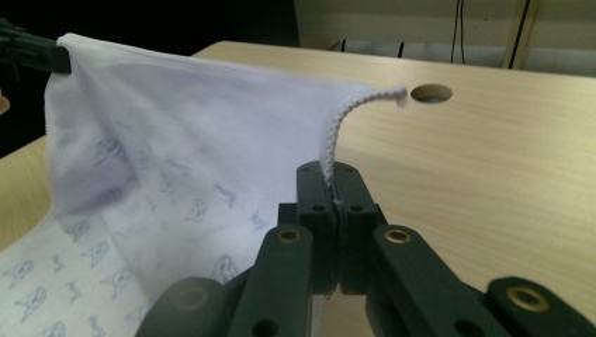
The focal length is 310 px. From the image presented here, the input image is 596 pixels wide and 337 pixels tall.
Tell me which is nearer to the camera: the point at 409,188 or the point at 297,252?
the point at 297,252

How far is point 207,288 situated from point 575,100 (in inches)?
16.40

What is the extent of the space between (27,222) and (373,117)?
0.436 m

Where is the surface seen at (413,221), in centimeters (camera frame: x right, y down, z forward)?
(9.6, 4.4, 25.3)

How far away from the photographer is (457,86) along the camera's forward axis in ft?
1.262

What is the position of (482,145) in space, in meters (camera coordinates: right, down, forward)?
(0.183, -0.022, 0.300)

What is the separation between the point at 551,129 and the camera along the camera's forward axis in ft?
0.971

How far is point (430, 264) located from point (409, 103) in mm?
352

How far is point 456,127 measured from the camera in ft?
1.078

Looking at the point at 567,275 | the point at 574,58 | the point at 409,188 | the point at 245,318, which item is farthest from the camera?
the point at 574,58

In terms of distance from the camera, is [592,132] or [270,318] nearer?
[270,318]

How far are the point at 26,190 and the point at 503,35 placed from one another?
157.8 cm

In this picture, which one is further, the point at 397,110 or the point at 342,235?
the point at 397,110

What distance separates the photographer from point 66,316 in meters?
0.217

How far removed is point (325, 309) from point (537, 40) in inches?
58.06

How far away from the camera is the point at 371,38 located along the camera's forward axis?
1.567 metres

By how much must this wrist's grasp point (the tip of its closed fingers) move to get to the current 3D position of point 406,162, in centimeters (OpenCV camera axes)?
(10.0, -1.2, 19.2)

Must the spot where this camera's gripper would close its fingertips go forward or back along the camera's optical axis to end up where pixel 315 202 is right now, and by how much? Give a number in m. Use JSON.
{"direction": "back", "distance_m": 0.029}

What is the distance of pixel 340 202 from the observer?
0.086 meters

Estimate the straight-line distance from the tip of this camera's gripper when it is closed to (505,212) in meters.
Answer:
0.203

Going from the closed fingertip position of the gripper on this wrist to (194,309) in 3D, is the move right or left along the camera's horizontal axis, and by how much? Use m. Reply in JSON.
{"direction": "left", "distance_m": 0.026}

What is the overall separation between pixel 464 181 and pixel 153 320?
28.2 centimetres

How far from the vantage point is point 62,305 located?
224 mm

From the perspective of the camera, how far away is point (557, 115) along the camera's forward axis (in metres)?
0.309

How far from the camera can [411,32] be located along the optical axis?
1438mm

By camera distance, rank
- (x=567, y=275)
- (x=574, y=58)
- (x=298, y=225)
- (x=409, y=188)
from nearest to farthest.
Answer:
(x=298, y=225), (x=567, y=275), (x=409, y=188), (x=574, y=58)

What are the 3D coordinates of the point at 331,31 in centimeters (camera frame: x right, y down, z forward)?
(18.3, -74.5, 166.1)
